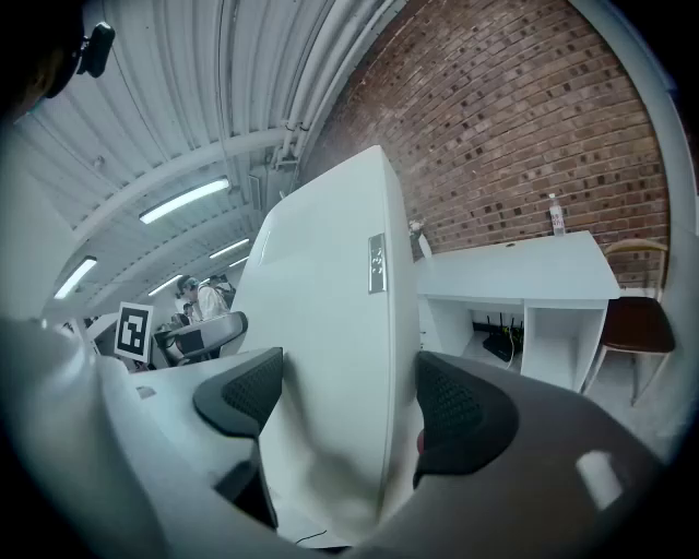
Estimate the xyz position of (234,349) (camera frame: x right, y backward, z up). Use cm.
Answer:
(-10.0, -12.1, -6.6)

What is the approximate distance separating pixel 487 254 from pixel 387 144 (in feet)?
3.756

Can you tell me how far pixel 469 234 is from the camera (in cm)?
100.9

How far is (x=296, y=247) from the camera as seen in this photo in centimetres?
12.6

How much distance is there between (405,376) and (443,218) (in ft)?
4.401

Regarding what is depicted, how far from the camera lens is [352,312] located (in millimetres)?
83

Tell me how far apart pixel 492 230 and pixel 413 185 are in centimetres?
67.9

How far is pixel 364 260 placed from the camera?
0.303 feet

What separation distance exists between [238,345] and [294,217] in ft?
0.409

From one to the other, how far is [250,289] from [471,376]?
0.168 metres

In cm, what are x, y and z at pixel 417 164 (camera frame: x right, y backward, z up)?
(52.0, -105.4, 83.7)

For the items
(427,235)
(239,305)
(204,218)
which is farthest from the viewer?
(204,218)

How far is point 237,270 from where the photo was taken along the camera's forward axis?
17.904 feet

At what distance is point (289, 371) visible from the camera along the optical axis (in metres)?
0.089

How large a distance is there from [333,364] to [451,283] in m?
0.895

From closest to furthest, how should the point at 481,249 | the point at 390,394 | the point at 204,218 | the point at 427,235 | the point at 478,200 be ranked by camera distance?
the point at 390,394 < the point at 478,200 < the point at 481,249 < the point at 427,235 < the point at 204,218

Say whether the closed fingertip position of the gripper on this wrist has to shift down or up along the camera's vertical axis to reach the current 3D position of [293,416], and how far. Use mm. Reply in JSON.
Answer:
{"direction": "down", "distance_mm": 28}

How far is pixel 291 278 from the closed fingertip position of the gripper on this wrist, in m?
0.062

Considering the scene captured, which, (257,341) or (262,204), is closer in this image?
(257,341)

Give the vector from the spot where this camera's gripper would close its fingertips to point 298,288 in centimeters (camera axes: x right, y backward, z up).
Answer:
(-2.7, -0.2, 4.4)

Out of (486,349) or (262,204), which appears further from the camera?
(262,204)

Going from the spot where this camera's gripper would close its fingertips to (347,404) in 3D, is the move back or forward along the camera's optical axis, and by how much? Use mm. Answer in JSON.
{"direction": "back", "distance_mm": 43}

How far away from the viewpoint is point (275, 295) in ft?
0.388

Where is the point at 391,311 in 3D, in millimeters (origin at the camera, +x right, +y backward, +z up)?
(19, -72, -16)

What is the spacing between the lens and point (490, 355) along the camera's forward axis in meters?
0.898

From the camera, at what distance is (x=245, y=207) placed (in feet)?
10.601
